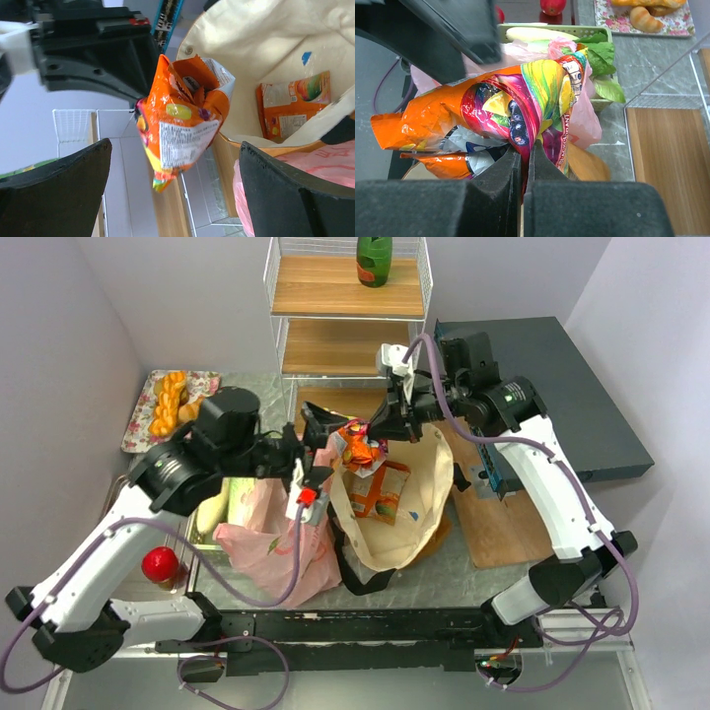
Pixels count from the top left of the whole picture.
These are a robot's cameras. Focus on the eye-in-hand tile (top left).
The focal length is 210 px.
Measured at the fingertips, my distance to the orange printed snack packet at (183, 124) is 16 mm.
